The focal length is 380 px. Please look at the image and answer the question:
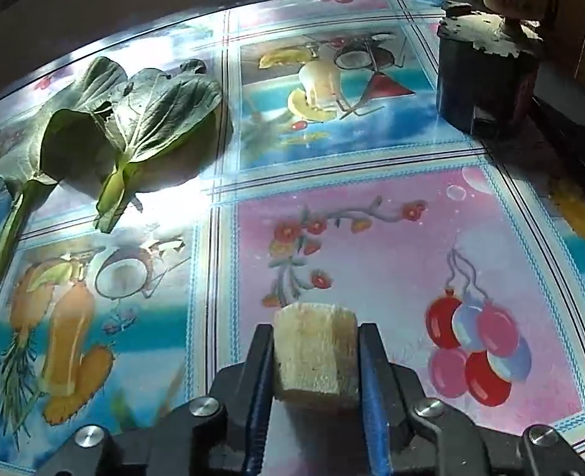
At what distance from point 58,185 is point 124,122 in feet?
0.211

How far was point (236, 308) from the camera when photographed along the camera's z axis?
15.1cm

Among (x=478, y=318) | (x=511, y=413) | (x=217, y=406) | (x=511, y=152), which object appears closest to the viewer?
(x=217, y=406)

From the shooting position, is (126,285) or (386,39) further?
(386,39)

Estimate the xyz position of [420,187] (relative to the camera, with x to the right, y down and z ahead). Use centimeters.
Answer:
(6.1, -2.4, 17.3)

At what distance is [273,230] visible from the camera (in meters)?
0.172

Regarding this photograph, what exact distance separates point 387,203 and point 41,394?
0.187m

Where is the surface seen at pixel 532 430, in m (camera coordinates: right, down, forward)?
(0.048, 0.039, 0.058)

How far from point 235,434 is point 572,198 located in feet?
0.603

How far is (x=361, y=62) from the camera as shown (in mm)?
239

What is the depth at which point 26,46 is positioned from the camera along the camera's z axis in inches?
34.63

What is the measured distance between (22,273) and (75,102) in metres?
0.153

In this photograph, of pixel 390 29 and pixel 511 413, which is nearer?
pixel 511 413

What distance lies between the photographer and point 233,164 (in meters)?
0.204

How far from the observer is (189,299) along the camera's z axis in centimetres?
15.7

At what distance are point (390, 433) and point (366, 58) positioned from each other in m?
0.241

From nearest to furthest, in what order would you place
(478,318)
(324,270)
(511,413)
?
(511,413)
(478,318)
(324,270)

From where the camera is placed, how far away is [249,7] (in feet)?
0.957

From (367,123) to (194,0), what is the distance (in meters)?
0.993

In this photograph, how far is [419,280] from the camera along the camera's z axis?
14.5cm

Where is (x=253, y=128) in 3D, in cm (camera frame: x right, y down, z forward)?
(-2.4, -6.5, 22.1)

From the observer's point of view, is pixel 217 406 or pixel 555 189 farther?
pixel 555 189

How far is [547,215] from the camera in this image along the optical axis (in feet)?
0.493
